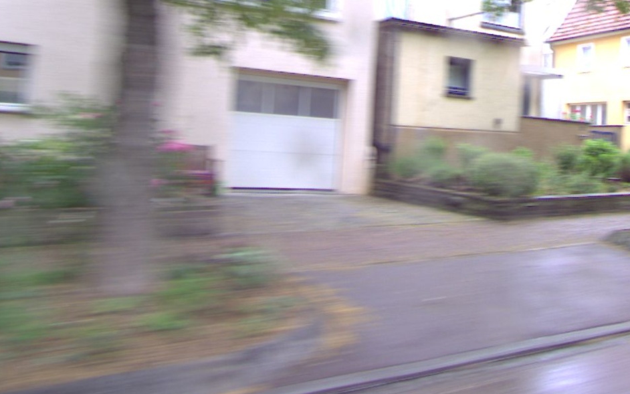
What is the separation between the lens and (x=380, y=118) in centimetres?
1407

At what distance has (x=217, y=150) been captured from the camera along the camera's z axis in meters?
12.6

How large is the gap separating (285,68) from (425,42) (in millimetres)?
3349

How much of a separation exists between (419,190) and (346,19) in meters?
3.86

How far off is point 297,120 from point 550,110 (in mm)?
9791

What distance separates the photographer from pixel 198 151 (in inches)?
487

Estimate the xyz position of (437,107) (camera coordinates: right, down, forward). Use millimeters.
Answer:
(2728, -1915, 14443)

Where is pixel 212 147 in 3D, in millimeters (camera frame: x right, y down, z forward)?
(-1902, -904, 12535)

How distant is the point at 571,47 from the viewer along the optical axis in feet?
93.5

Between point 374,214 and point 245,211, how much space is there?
1.95 meters

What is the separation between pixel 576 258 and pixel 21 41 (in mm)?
9136

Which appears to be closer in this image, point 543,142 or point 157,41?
point 157,41

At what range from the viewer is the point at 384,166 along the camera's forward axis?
1397 cm

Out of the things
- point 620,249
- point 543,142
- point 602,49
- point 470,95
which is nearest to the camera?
point 620,249

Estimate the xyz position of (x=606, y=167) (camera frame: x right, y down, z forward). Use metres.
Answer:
(6.69, -0.63, 14.58)

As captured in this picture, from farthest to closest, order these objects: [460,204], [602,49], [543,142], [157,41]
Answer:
[602,49] → [543,142] → [460,204] → [157,41]

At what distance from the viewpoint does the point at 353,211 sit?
10.3 m

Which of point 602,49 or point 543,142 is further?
point 602,49

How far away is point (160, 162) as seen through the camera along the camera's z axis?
5175 millimetres

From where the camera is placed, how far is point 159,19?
4.93m

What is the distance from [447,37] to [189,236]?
855 centimetres

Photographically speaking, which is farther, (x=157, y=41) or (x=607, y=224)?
(x=607, y=224)

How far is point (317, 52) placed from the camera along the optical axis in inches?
241
